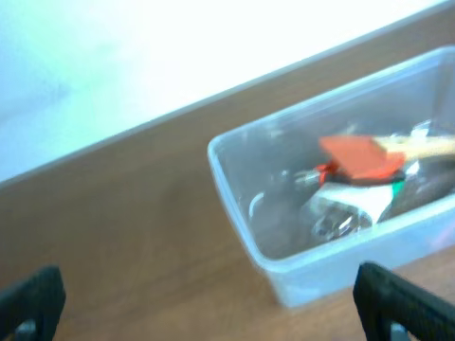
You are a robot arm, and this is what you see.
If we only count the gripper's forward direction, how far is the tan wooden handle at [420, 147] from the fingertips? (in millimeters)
I'd say 247 mm.
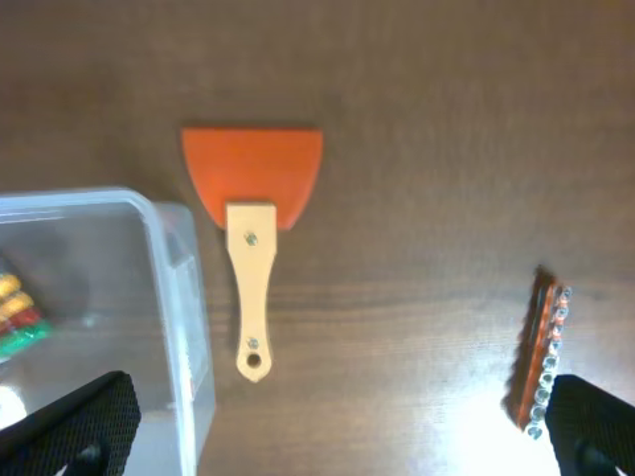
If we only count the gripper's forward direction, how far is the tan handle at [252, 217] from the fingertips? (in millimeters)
I'd say 218 mm.
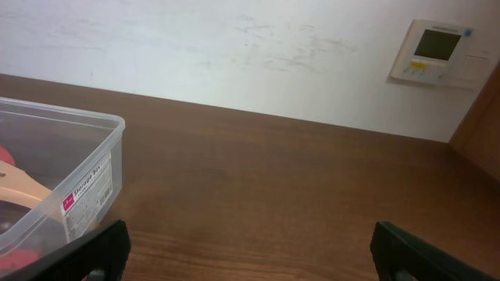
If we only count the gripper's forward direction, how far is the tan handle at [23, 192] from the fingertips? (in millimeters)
I'd say 139 mm.
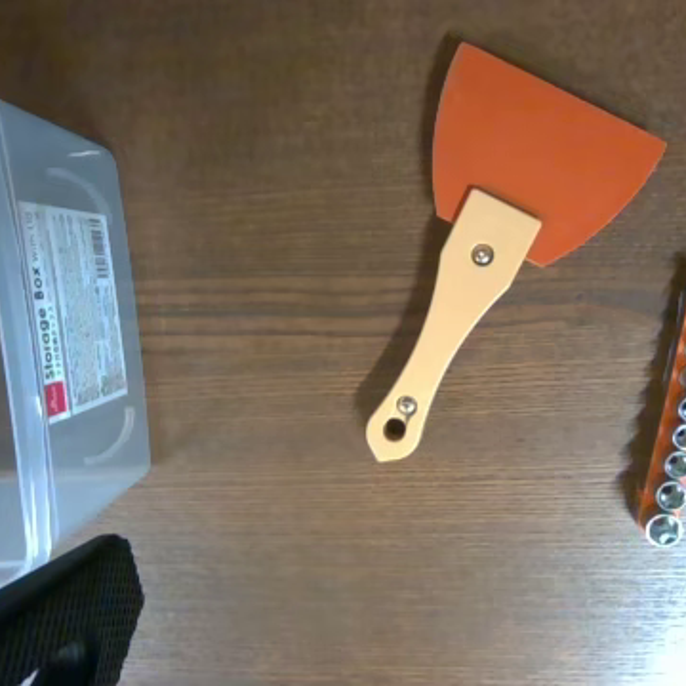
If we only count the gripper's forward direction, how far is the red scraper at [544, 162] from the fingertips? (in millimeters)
I'd say 205 mm.
